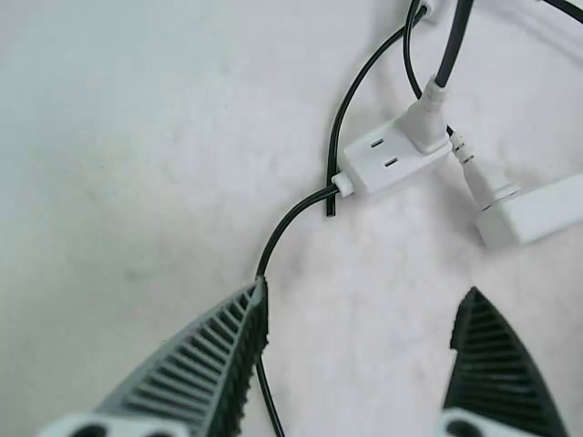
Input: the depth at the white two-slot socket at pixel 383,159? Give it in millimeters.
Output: 189
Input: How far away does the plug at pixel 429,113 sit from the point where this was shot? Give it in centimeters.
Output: 17.0
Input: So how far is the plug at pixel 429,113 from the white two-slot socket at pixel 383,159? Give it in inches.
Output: 1.1
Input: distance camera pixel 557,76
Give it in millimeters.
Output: 218
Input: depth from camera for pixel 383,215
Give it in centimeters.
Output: 20.2
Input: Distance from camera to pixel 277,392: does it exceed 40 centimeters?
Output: Nope.
